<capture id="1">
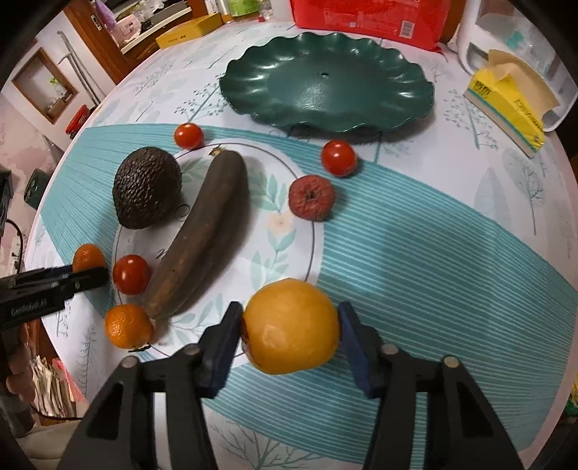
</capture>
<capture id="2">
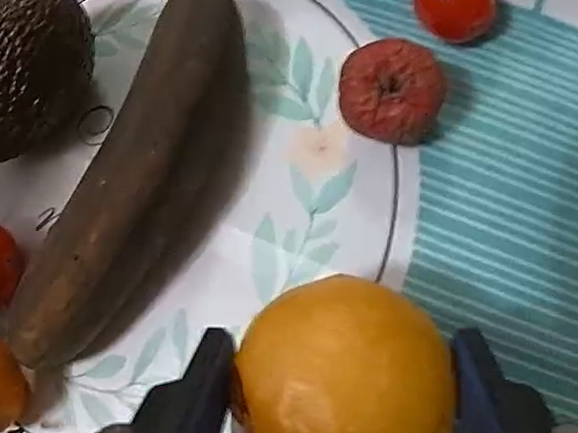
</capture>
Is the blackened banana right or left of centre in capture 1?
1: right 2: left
2
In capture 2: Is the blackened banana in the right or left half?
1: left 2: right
1
